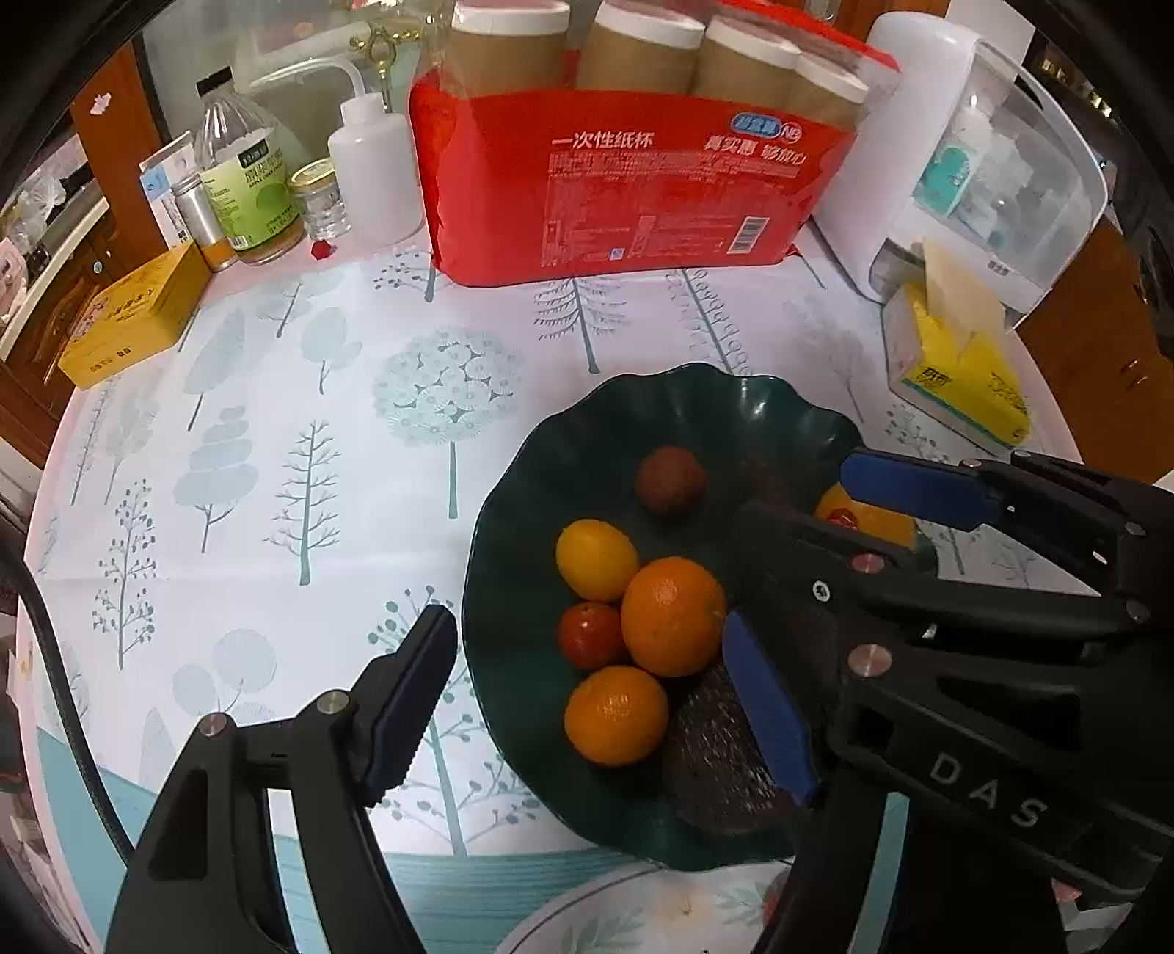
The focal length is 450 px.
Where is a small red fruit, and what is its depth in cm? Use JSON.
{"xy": [589, 635], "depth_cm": 17.0}
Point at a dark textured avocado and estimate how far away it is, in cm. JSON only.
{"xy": [722, 755], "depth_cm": 12.7}
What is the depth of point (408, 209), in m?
0.285
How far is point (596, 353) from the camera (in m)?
0.261
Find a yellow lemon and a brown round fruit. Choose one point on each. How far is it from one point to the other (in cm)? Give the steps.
Yellow lemon: pixel (596, 558), depth ≈ 17.9 cm
Brown round fruit: pixel (670, 481), depth ≈ 19.5 cm
Difference in the image plane ≈ 4.5 cm
Depth difference = 19.5 - 17.9 = 1.6 cm
Total distance = √(difference in the image plane² + depth difference²) = √(4.5² + 1.6²) = 4.8 cm
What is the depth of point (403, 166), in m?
0.250
